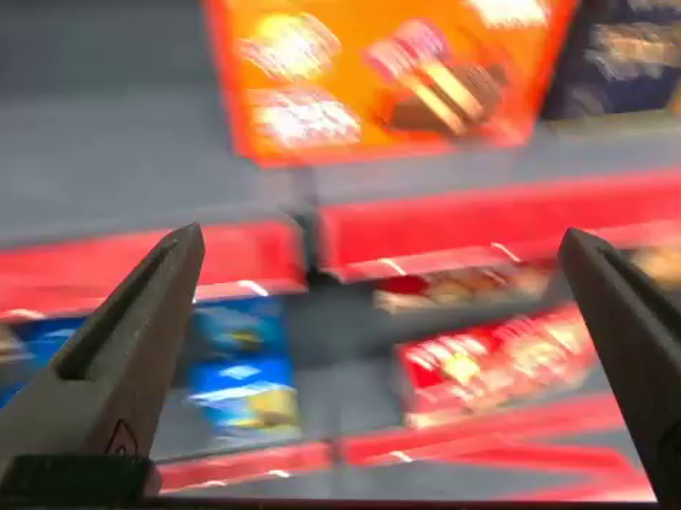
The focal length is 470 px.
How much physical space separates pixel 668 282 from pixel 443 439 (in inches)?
15.87

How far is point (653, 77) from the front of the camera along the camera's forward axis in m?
0.276

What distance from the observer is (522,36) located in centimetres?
24.6

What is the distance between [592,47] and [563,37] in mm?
17

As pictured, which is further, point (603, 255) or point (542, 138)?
point (542, 138)

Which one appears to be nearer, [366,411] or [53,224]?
[53,224]

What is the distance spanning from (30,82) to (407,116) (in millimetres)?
286

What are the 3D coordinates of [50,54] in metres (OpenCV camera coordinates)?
(-0.234, -0.162, 0.378)

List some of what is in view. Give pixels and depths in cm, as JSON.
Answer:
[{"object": "orange box", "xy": [382, 71], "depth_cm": 25.0}]

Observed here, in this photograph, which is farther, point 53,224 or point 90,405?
point 53,224

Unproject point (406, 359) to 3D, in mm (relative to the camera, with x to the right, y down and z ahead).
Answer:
(74, 116, 515)

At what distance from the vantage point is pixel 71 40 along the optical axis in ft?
1.286

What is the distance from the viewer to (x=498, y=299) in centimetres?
65.9

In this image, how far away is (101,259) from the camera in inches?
10.32

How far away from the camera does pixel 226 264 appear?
26.8 cm

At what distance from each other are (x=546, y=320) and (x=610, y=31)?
14.06 inches

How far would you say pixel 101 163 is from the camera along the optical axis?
28.9 centimetres

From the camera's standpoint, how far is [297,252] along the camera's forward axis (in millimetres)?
271
